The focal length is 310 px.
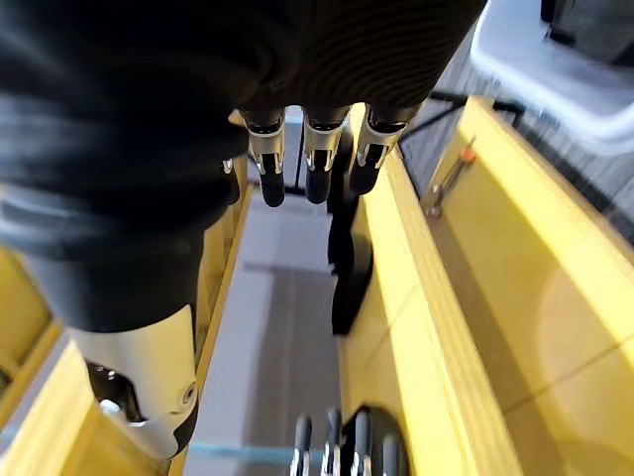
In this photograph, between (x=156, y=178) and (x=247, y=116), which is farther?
(x=247, y=116)

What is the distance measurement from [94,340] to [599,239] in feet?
2.16

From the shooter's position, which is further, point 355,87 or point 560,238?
point 560,238

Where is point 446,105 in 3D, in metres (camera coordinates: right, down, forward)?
(0.423, -0.434, 0.920)

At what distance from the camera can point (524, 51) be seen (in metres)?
0.42

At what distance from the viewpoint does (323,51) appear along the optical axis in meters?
0.07

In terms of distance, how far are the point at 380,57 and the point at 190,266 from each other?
0.205ft

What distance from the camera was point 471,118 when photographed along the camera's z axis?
83.9cm

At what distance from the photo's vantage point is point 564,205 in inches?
21.72

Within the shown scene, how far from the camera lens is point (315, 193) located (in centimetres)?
19.2

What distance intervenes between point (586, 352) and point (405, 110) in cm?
59.3

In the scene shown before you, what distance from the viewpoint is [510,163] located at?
2.250 ft

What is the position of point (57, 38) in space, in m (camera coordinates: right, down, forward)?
(-0.030, -0.026, 0.038)

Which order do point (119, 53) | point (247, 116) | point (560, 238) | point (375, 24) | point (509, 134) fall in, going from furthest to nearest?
point (509, 134), point (560, 238), point (247, 116), point (375, 24), point (119, 53)

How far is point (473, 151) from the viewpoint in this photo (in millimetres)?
813

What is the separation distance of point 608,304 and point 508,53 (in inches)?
15.43

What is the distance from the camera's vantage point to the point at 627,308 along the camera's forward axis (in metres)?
0.44

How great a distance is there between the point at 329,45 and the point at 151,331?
0.07 m

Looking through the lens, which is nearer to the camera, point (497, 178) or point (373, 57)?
point (373, 57)

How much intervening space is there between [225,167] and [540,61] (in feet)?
1.70

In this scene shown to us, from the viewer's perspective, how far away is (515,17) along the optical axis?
1.394 feet

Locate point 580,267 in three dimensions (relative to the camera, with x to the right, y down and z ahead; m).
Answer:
(0.454, 0.022, 0.511)

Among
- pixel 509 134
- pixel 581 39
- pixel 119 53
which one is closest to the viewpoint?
pixel 119 53
